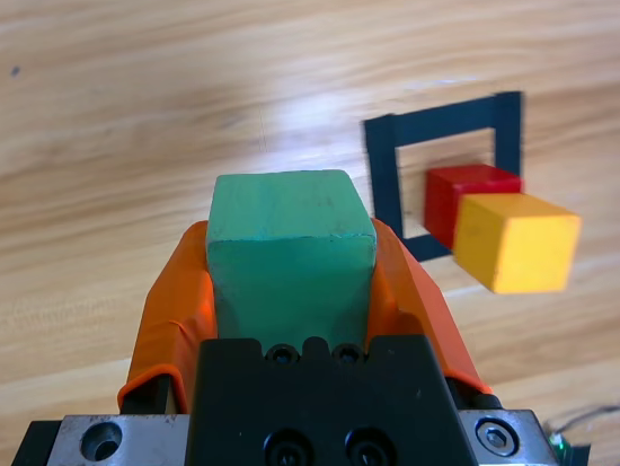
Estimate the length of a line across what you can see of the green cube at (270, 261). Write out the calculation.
Physical size ≈ 4.3 cm
Endpoints: (208, 264), (376, 258)
Size in pixels = √((376 - 208)² + (264 - 258)²) = 168 px
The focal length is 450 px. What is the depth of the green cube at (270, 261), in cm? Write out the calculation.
Distance = focal length · physical size / size in pixels = 450 · 4.3 / 168 = 11.5 cm
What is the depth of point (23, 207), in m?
0.266
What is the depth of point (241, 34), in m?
0.247
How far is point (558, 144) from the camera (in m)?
0.284
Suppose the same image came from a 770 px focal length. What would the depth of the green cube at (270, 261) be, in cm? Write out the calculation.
Distance = focal length · physical size / size in pixels = 770 · 4.3 / 168 = 19.7 cm
